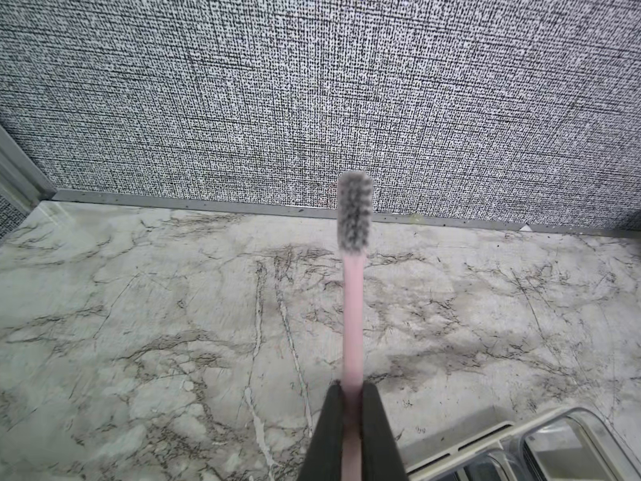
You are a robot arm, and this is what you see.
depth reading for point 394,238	40.9 cm.
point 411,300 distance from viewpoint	34.6 cm.
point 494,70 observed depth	31.4 cm.
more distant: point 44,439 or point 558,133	Point 558,133.
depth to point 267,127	39.2 cm.
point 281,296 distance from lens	35.0 cm.
